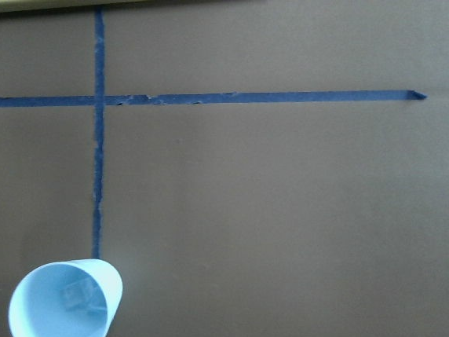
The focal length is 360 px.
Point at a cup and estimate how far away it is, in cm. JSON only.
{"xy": [64, 304], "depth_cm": 34.3}
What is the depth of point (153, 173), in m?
0.358
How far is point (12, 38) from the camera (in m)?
0.366
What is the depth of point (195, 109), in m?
0.359
